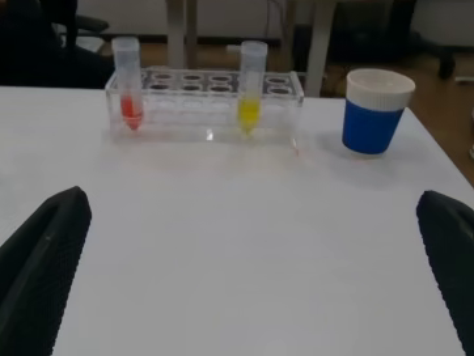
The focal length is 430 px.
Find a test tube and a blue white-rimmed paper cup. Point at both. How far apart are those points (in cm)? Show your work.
Test tube: at (125, 45), depth ~ 48.9 cm
Blue white-rimmed paper cup: at (380, 88), depth ~ 52.7 cm
Gap across the image ~ 31.1 cm
Depth gap = 52.7 - 48.9 = 3.8 cm
Straight-line distance = sqrt(gap across the image**2 + depth gap**2) = sqrt(31.1**2 + 3.8**2) = 31.3 cm
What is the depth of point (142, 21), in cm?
333.4
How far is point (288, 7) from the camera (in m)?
2.53
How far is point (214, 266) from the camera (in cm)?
38.5
